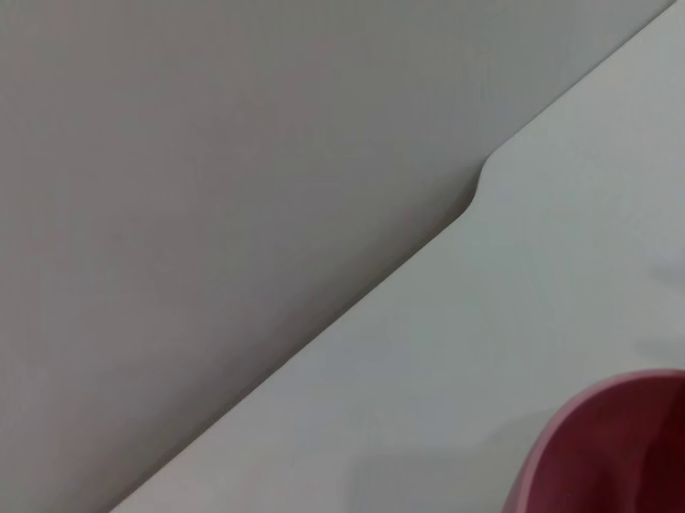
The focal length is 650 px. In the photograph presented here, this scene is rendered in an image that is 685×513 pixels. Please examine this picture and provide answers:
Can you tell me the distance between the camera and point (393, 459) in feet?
1.155

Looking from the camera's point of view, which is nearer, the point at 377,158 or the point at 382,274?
the point at 377,158

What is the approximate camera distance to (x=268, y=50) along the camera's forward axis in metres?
0.304

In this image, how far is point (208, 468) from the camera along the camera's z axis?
0.377m

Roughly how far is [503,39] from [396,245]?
0.151 metres

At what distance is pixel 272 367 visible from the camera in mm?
438

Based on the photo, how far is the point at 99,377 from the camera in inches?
13.49

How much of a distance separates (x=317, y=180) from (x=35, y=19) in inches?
6.86

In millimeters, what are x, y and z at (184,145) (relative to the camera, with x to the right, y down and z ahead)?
(-69, -52, 301)

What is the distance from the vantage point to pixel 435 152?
0.434m

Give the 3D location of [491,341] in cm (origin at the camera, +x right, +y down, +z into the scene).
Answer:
(9.1, 4.8, 38.2)

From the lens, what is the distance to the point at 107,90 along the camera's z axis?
0.263 m

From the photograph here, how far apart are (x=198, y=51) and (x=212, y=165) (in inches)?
2.23

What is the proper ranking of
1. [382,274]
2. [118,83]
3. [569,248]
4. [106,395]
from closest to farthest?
[118,83]
[106,395]
[569,248]
[382,274]

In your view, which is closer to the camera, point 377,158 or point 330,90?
point 330,90

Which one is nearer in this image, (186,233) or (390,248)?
(186,233)

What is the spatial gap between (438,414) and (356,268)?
0.122 m

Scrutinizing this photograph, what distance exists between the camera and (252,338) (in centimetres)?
41.0

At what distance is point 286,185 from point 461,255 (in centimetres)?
13.5

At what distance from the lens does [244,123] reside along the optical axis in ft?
1.040

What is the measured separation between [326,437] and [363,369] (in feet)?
0.153

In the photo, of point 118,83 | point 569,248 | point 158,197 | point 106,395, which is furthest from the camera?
point 569,248

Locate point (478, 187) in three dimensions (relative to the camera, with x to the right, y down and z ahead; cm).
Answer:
(10.2, -5.1, 46.2)
